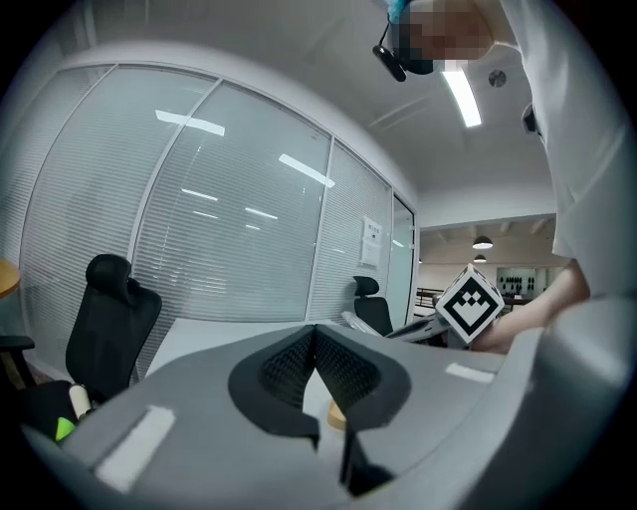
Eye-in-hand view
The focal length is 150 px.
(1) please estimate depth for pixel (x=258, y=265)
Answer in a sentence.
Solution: I'd estimate 856 mm.
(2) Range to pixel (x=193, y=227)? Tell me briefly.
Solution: Somewhere near 651 mm.
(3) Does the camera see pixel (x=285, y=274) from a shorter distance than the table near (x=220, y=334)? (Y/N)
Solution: N
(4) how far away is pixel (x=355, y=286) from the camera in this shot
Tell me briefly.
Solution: About 1352 mm.
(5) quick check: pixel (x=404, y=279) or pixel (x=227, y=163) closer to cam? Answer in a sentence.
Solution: It's pixel (x=227, y=163).
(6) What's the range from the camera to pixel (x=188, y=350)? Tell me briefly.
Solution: Close to 379 mm.
